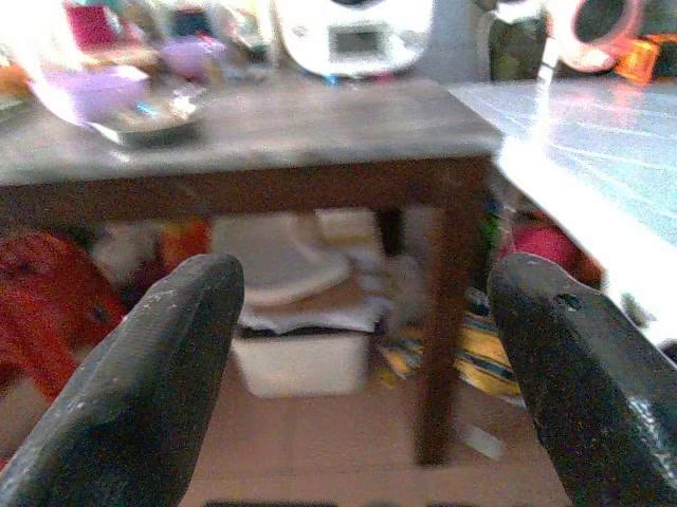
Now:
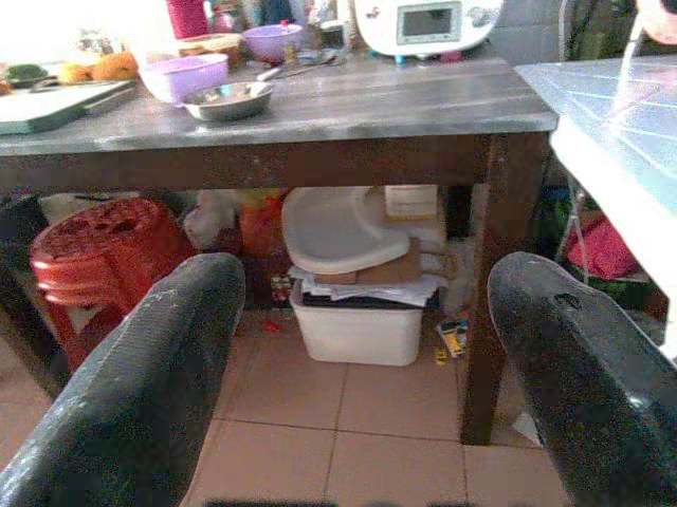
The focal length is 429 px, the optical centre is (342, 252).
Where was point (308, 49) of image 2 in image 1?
[233, 68]
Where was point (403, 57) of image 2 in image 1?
[336, 78]
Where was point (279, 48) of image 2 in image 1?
[202, 66]
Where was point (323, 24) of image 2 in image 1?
[248, 43]
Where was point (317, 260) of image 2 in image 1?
[256, 291]
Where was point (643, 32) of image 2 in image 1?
[559, 58]
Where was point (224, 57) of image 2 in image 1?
[143, 76]
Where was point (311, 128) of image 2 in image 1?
[252, 154]
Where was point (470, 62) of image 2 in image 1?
[402, 83]
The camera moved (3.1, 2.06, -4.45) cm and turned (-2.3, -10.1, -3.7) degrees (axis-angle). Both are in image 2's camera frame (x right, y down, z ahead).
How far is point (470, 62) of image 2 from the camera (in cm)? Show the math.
Match in image 1: (402, 83)
Lens distortion: small
Without the rotation = (402, 83) rotated by (2.3, 10.1, 3.7) degrees = (496, 62)
Shift in x = 496 - 470 = 26 px
Pixels from centre = 496 - 342 = 154 px
Depth = (focal length × move right - pixels from centre × move ahead) / shift = (429 × 3.1 - 154 × (-4.45)) / 26 = (1329.9 - (-685.3)) / 26 = 2015.2 / 26 = 77.5 cm
